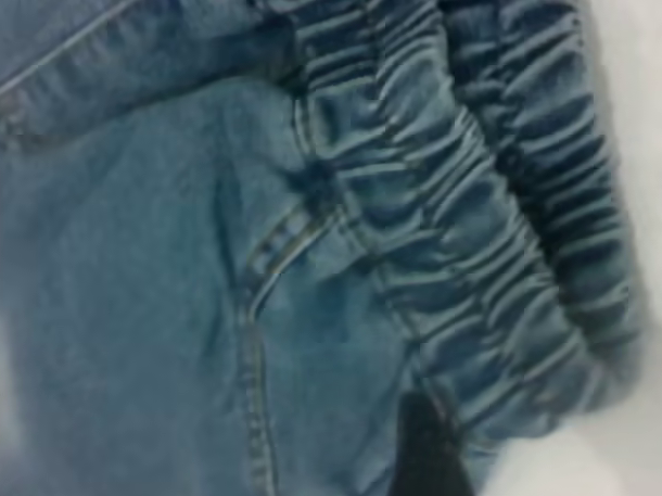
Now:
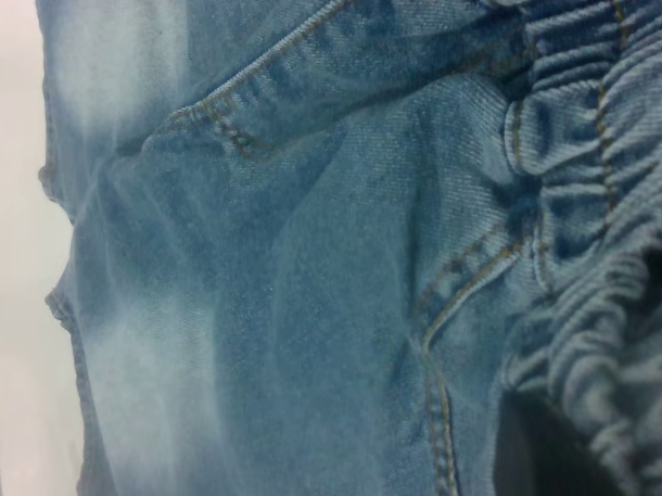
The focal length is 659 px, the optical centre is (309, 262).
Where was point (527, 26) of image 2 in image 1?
[297, 32]
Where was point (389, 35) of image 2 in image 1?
[178, 35]
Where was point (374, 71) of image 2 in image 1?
[168, 70]
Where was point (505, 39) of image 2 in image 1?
[280, 44]
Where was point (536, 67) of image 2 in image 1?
[309, 69]
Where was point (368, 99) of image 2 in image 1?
[164, 97]
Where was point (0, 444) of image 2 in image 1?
out of view
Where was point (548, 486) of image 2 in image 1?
on the gripper
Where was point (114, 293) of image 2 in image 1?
out of view
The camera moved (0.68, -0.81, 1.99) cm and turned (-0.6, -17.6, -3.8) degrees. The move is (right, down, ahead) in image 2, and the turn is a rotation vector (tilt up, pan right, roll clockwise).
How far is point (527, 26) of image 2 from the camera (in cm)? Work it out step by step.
Same point in image 1: (297, 32)
Lens distortion: small
With the camera's turn undone = (297, 32) rotated by (0.6, 17.6, 3.8) degrees = (522, 20)
Parallax in y = 20 - 26 = -6 px, too small to triangulate
Depth by eye ≈ 17.6 cm
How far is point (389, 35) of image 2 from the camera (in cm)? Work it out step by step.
Same point in image 1: (178, 35)
Lens distortion: small
With the camera's turn undone = (178, 35) rotated by (0.6, 17.6, 3.8) degrees = (398, 28)
Parallax in x = 398 - 389 = 9 px, too small to triangulate
Depth by eye ≈ 20.6 cm
